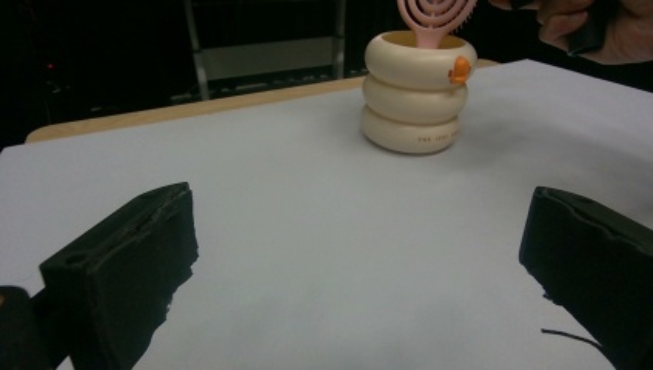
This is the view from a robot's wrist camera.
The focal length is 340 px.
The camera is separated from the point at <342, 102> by 44.2 cm.
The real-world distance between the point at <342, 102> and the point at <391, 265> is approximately 27.8 cm.
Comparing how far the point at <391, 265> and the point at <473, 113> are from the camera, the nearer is the point at <391, 265>.
